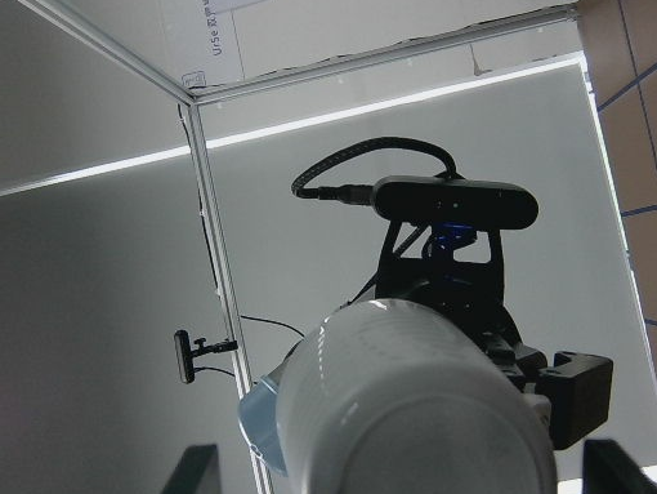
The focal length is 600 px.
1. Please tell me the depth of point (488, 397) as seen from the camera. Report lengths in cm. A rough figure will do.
16 centimeters
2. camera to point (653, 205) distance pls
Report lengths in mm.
1126 millimeters
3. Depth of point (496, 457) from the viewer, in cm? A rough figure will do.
16 centimeters
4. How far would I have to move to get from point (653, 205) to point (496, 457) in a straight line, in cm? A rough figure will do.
114 centimeters
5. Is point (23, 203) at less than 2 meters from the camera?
no
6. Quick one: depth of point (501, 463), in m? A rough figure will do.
0.16 meters
